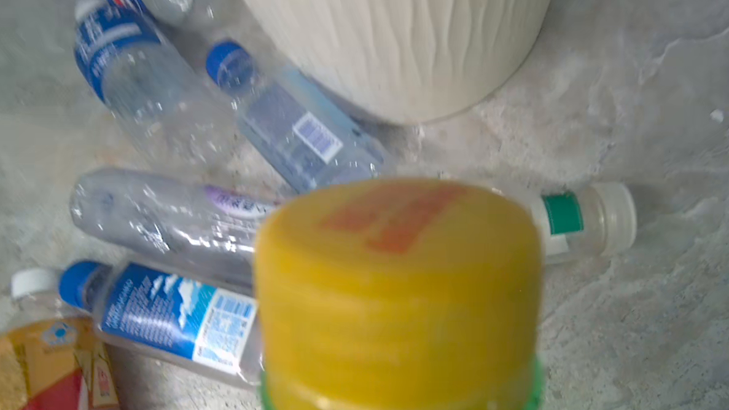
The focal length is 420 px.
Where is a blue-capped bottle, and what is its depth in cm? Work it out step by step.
Pixel: (300, 131)
Endpoints: (261, 153), (319, 89)
Span in pixels = √((319 - 261)² + (153 - 89)²) = 86 px
Real span ≈ 5.4 cm
Depth = focal length · real span / span in pixels = 420 · 5.4 / 86 = 26.4 cm
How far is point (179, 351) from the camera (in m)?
0.238
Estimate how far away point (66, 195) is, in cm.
33.4
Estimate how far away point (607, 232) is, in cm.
23.5
